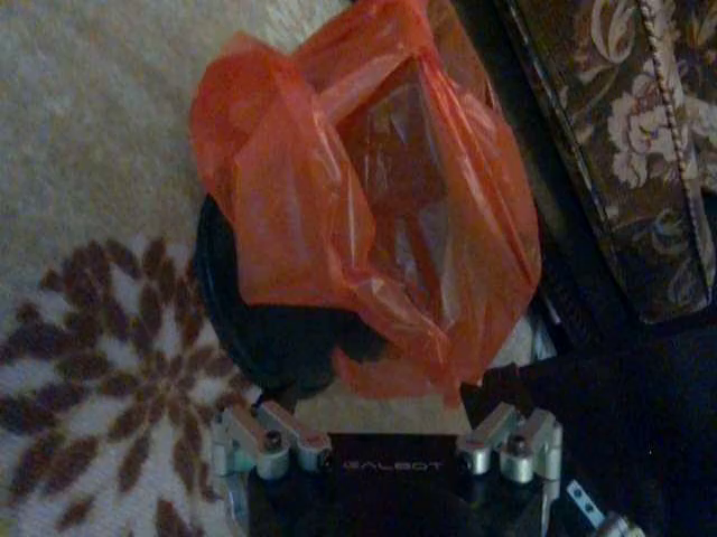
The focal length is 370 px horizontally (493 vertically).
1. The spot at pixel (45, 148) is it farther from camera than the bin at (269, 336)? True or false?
False
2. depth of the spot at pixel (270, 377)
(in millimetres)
About 376 mm
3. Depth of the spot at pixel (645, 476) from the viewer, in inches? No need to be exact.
About 22 in
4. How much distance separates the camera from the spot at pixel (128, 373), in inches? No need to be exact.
About 11 in
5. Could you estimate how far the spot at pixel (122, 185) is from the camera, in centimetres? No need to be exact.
About 33 cm
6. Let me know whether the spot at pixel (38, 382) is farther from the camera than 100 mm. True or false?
True
